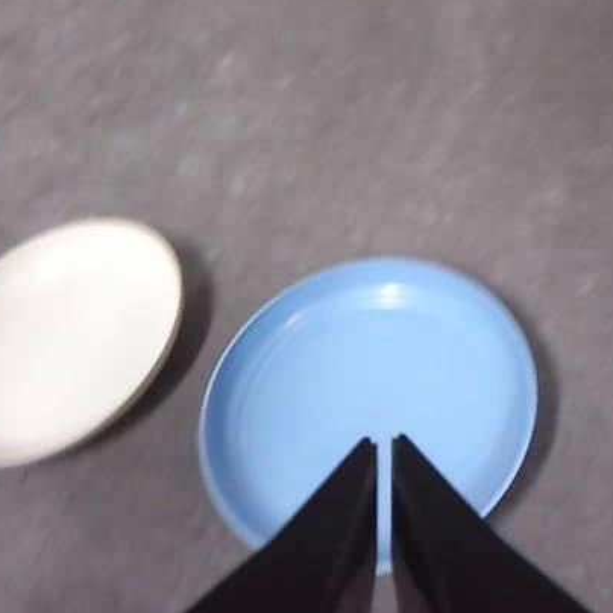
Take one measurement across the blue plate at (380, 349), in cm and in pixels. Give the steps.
Actual size ≈ 19.5 cm
Opposite edges: (211, 379), (528, 441)
Size in the image = √((528 − 211)² + (441 − 379)²) = 323 px
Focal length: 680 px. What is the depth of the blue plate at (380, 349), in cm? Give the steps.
Distance from the camera = focal length × actual size / size in the image = 680 × 19.5 / 323 = 41.1 cm
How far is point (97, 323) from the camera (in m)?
0.500
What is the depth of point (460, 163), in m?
0.519
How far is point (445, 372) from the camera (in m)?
0.416
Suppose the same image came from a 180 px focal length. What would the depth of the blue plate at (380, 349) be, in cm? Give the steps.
Distance from the camera = focal length × actual size / size in the image = 180 × 19.5 / 323 = 10.9 cm
